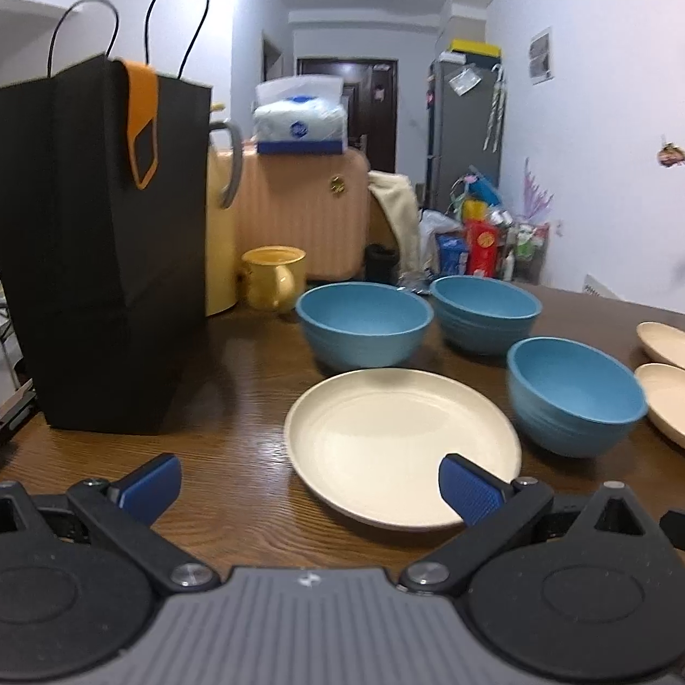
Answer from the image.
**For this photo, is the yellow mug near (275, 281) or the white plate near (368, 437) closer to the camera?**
The white plate.

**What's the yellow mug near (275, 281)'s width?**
9.3 centimetres.

